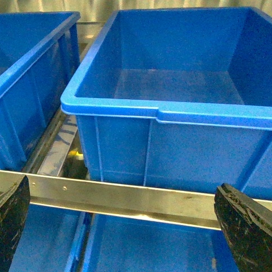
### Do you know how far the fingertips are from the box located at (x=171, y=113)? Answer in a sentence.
Measured at the fingertips, my distance to the box located at (x=171, y=113) is 0.161 meters.

